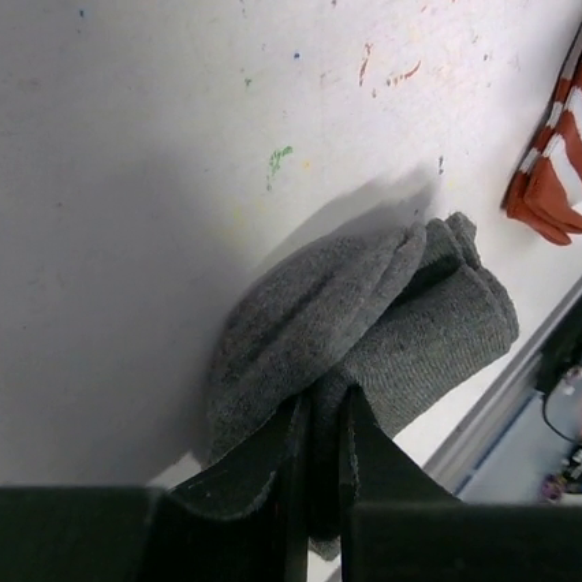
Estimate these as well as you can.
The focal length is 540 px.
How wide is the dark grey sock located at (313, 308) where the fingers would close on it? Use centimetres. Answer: 2.7 cm
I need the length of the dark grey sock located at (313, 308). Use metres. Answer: 0.072 m
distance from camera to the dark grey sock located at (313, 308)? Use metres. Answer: 0.130 m
